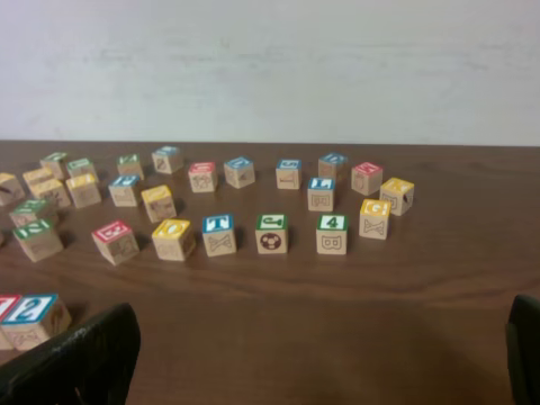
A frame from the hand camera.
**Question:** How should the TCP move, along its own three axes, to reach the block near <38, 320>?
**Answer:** 20.8 centimetres left, 12.2 centimetres down, 13.5 centimetres forward.

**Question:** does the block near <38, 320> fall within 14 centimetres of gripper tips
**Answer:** No.

